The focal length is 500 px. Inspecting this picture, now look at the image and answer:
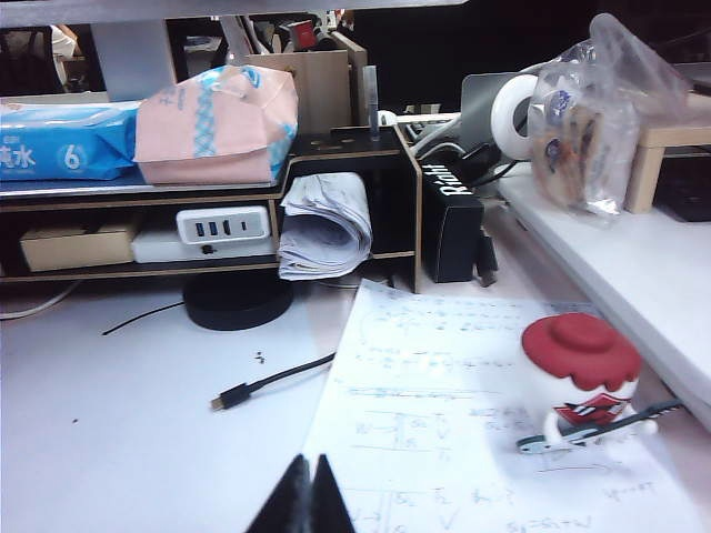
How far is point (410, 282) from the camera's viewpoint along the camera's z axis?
1.630 feet

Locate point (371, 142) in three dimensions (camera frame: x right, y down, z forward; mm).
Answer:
(11, -134, 551)

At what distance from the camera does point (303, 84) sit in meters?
0.595

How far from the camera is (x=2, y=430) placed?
0.337 metres

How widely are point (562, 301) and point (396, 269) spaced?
161 mm

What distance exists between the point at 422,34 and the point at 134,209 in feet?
1.770

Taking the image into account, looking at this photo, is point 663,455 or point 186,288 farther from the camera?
point 186,288

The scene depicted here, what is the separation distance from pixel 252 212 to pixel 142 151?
96 mm

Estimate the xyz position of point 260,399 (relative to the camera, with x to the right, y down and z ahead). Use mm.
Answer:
(-71, 95, 356)

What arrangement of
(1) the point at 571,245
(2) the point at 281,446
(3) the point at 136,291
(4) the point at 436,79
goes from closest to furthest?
1. (2) the point at 281,446
2. (1) the point at 571,245
3. (3) the point at 136,291
4. (4) the point at 436,79

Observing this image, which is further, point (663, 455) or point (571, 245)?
point (571, 245)

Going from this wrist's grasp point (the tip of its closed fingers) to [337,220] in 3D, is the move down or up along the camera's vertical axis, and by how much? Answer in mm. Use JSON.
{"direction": "up", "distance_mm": 73}

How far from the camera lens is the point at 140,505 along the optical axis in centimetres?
28.2

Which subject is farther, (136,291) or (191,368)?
(136,291)

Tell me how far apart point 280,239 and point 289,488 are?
361 millimetres

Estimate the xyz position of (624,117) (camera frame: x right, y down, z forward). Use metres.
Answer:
(0.224, -0.126, 0.433)

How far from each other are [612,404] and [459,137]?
0.463 m

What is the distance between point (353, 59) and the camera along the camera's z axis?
593 mm

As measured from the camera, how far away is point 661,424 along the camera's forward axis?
32.2 cm

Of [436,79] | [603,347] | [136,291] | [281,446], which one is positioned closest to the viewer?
[603,347]

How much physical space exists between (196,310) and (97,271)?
0.098 m

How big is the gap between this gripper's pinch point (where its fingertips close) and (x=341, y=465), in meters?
0.222

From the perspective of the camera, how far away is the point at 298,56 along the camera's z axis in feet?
1.905

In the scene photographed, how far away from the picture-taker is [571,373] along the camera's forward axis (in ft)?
0.906

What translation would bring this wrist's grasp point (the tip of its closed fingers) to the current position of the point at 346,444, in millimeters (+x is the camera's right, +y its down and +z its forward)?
(-1, 75, 220)

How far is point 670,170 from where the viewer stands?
0.528 m

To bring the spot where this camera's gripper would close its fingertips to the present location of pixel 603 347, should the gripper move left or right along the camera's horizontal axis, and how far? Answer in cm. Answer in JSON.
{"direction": "right", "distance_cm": 14.3}
